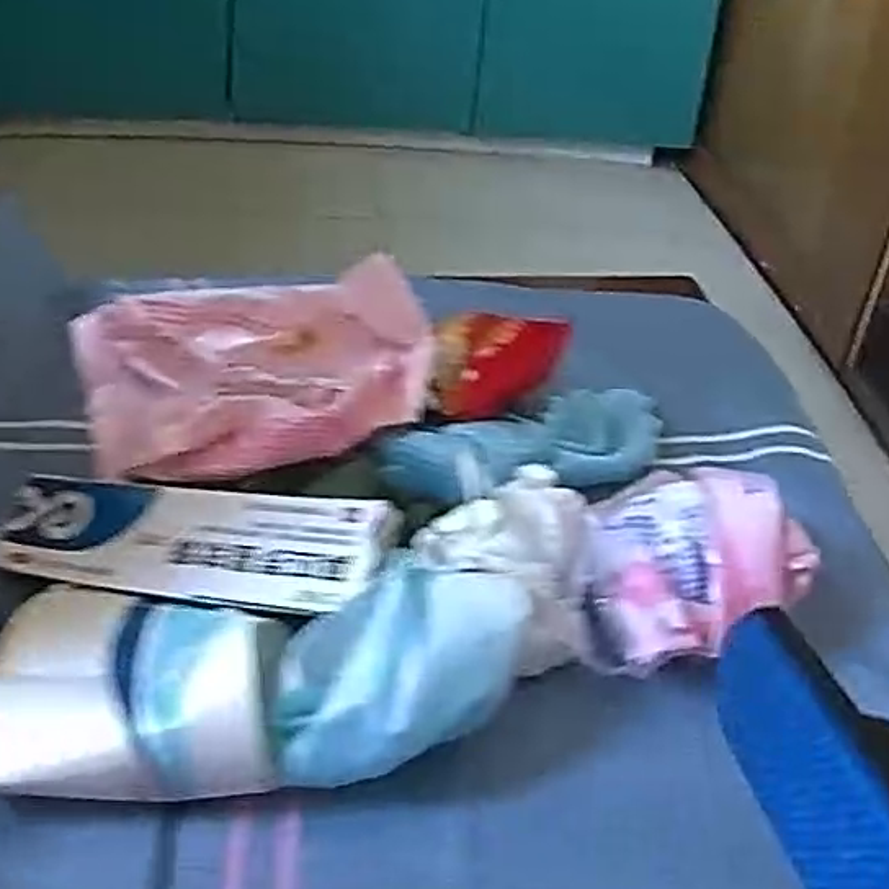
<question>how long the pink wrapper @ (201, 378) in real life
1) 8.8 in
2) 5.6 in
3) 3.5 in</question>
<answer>2)</answer>
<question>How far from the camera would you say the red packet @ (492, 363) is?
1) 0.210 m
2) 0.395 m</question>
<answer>2)</answer>
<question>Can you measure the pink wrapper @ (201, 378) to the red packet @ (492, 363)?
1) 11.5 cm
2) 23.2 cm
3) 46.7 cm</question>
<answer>1)</answer>
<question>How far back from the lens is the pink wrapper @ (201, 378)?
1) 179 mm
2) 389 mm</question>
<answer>2)</answer>
